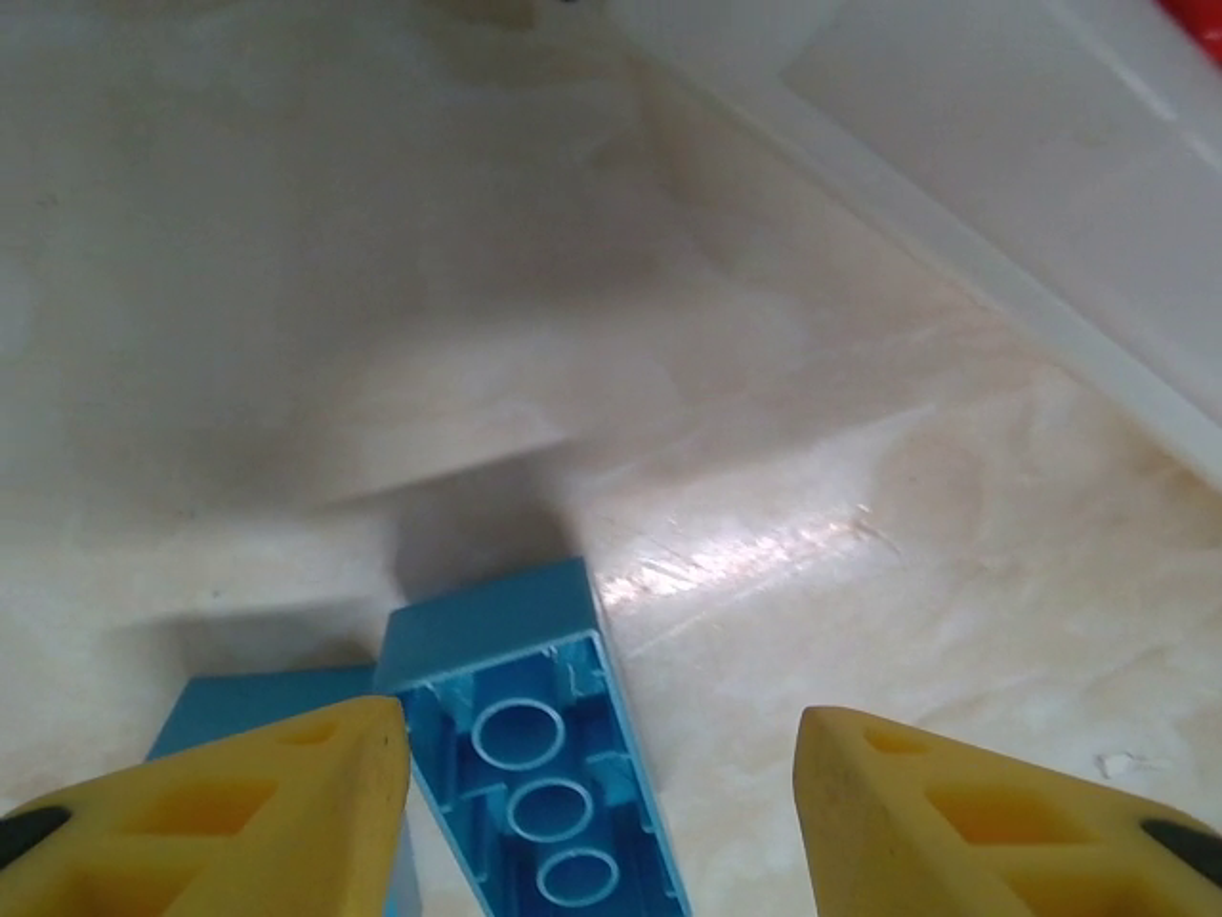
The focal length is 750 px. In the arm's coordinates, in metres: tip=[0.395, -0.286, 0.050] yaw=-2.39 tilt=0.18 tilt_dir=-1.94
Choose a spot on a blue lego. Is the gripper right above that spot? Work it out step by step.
Blue lego: pixel (527, 765)
Spot straight below the gripper: (590, 679)
Offset right in the image ≈ -0.009 m
Offset up in the image ≈ -0.014 m
Image right, in the arm's axes = (cos(yaw), sin(yaw)) = (cos(-2.39), sin(-2.39)) = (-0.731, -0.683)
Image up, in the arm's axes = (-sin(yaw), cos(yaw)) = (0.683, -0.731)
Move = offset right × image right + offset up × image up = -0.009 × (-0.731, -0.683) + (-0.014) × (0.683, -0.731) = (-0.003, 0.016) m
Target = tip + move = (0.395, -0.286) + (-0.003, 0.016) = (0.392, -0.270) m
Length of the move = √((-0.003)² + 0.016²) = 0.016 m
Lined up (within 0.02 m)? 0.016 < 0.02, so yes
